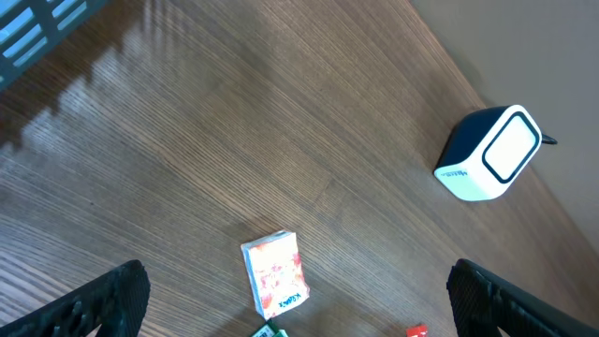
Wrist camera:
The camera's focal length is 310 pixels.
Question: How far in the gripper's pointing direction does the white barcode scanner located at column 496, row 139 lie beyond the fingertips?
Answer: 29.8 cm.

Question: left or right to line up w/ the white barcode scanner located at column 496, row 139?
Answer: Right.

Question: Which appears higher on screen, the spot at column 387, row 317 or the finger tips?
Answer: The finger tips.

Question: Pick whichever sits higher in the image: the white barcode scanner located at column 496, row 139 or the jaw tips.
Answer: The white barcode scanner located at column 496, row 139.

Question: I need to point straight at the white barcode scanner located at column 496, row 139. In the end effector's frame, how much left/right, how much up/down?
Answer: Right by 25.3 cm and down by 6.5 cm.

